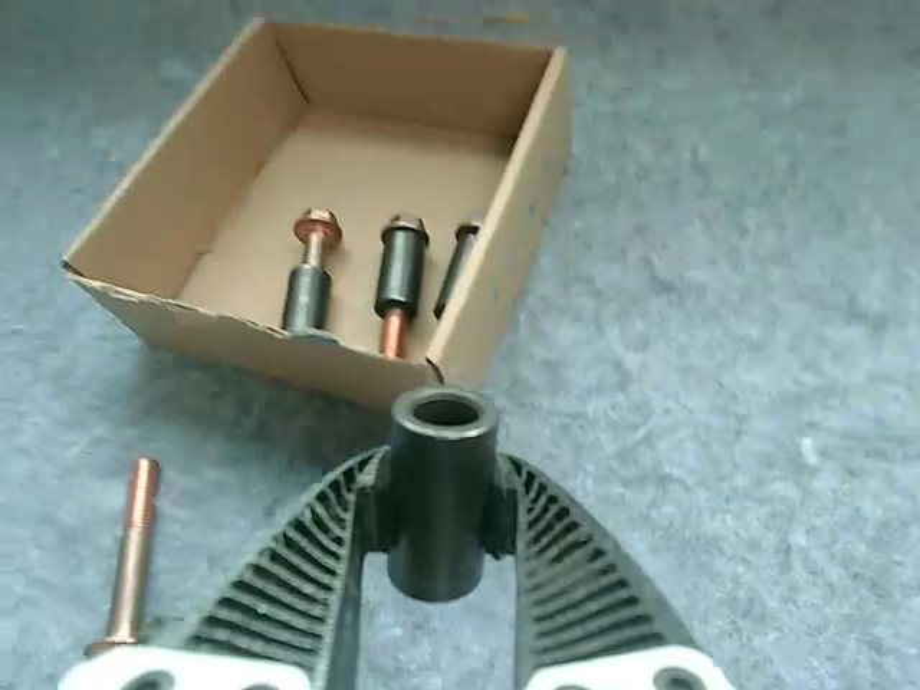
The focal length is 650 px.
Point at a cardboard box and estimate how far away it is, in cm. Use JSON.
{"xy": [368, 125], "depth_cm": 33.2}
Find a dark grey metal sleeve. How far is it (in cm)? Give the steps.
Position in the image: (308, 281)
Edge pixels: (286, 297), (326, 303)
Span in pixels = √((326 − 286)² + (303 − 297)²) = 40 px
Actual span ≈ 1.6 cm
Distance = focal length × actual span / span in pixels = 650 × 1.6 / 40 = 26.0 cm
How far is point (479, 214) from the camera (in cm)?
29.1
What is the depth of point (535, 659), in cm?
7.7
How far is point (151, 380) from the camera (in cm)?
27.1
